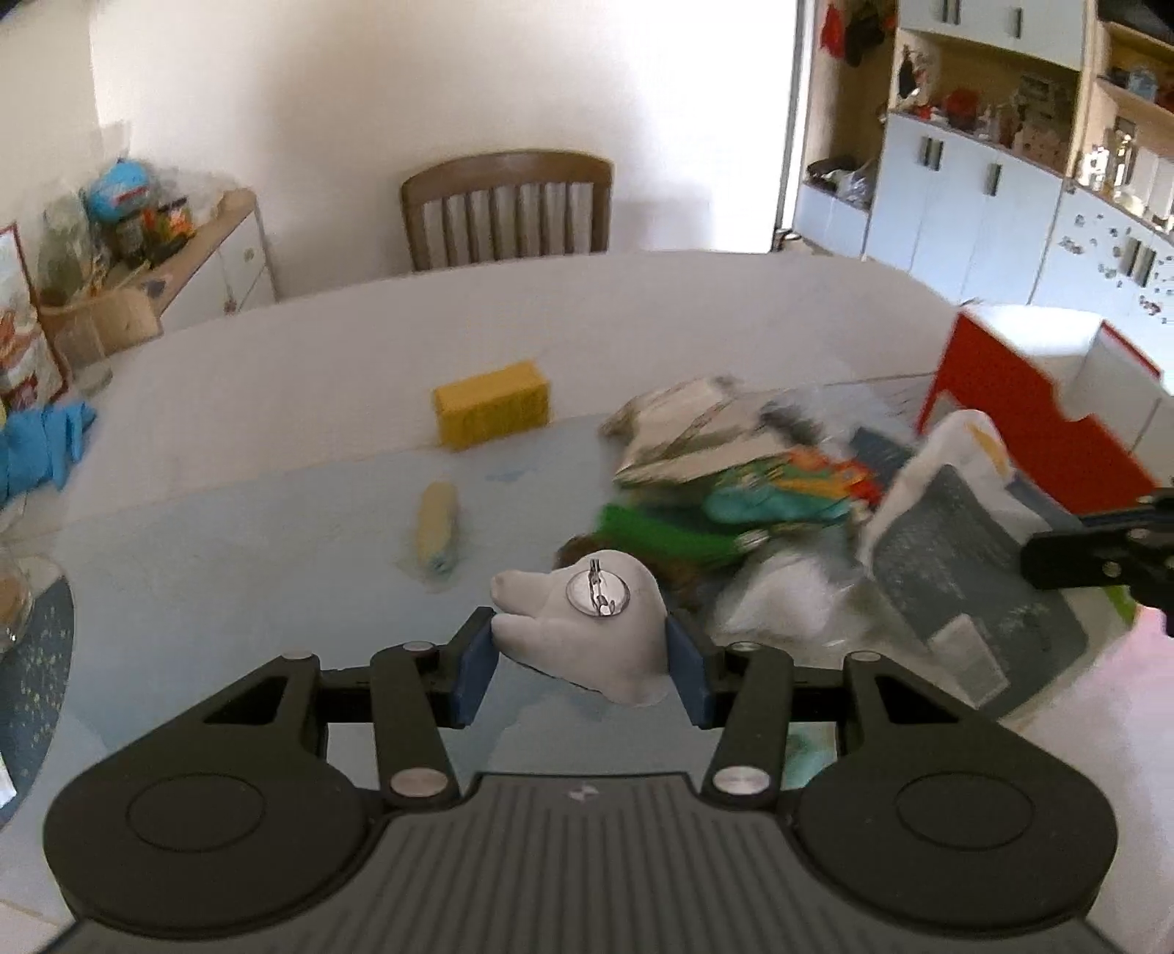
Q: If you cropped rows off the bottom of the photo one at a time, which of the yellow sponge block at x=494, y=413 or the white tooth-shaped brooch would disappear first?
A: the white tooth-shaped brooch
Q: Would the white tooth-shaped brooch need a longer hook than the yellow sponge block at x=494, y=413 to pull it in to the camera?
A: no
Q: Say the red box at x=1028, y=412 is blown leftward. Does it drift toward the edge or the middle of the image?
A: the middle
